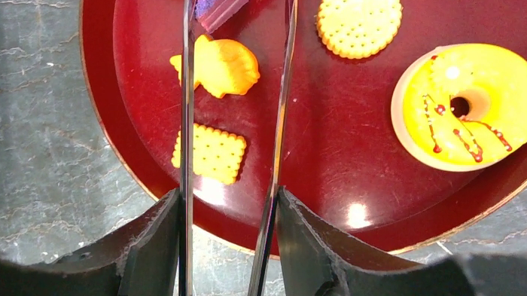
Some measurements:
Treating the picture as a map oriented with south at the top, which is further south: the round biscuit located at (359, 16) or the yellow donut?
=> the round biscuit
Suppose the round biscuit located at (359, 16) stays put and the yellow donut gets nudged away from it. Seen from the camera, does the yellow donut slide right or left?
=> right
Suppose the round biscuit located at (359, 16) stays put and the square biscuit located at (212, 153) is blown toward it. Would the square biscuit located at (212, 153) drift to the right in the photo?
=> yes
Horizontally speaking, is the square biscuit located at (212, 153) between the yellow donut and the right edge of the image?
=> no
